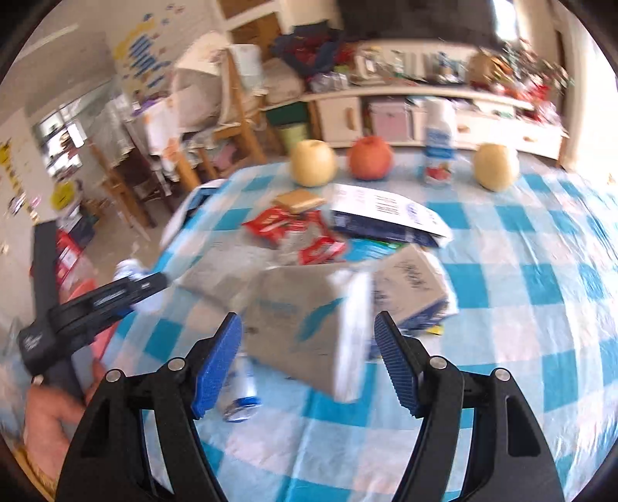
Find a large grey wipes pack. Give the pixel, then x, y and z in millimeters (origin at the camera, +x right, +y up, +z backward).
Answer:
(301, 320), at (-6, -45, -161)

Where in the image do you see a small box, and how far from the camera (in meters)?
(413, 285), 0.143 meters

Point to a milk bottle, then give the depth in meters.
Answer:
(438, 151), 0.279 meters

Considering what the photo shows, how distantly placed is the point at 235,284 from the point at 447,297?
20.8 cm

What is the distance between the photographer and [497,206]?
26.6 cm

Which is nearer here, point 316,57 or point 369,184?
point 369,184

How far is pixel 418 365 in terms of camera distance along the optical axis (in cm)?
7.0

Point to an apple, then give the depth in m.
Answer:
(368, 156), 0.337 m

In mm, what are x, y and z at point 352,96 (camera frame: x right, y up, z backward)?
(236, 912, -1127)

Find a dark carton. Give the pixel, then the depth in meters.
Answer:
[386,224], 0.246 meters

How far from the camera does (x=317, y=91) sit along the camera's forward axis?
3.780 feet

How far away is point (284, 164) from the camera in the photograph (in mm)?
499

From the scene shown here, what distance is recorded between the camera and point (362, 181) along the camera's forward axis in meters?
0.378

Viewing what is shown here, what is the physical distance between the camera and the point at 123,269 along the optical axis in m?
0.219

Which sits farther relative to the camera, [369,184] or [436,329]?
[369,184]

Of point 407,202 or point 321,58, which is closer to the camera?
point 407,202

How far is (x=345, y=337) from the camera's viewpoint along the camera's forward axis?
133 mm

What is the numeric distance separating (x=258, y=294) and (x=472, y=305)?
20.7cm

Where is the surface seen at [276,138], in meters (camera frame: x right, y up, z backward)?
(-0.255, 0.870, -1.603)

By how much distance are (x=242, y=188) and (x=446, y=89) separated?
50.02 inches

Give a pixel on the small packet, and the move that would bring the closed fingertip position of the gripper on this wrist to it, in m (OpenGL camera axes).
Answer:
(241, 390), offset (-0.057, -0.072, -0.035)

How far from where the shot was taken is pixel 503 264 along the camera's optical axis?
206 mm

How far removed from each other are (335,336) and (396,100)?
143.1 cm
